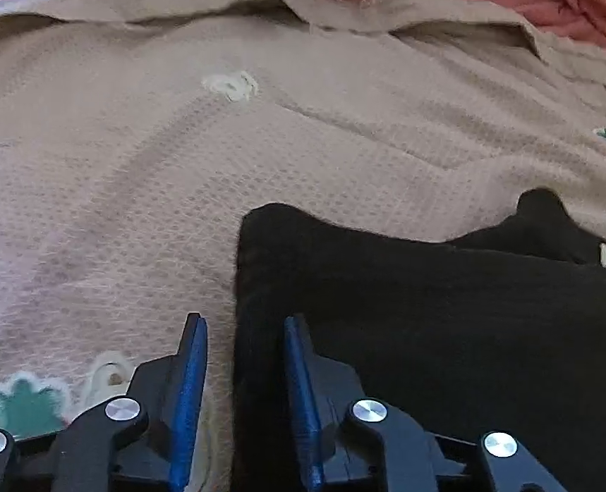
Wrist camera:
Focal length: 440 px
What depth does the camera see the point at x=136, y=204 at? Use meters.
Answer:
Approx. 0.175 m.
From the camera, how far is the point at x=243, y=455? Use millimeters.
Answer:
Approx. 105 mm.
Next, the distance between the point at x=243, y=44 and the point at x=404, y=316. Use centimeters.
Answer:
Approx. 23.2 cm.
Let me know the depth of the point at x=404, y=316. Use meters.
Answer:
Approx. 0.128 m.
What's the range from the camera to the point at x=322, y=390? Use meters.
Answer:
Approx. 0.090 m.
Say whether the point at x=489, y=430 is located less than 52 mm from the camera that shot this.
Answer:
No.
